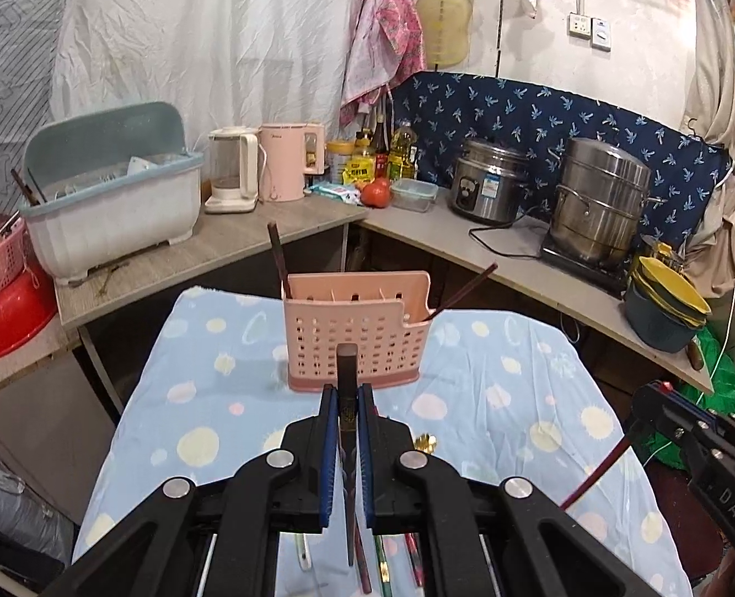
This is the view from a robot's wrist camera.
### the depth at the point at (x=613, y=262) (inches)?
30 inches

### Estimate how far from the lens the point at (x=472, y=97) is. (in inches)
44 inches

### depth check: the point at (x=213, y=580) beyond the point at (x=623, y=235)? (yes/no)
no

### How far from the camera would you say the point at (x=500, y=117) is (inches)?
43 inches

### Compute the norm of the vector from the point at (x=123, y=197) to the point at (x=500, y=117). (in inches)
49 inches

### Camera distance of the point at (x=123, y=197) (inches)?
19 inches

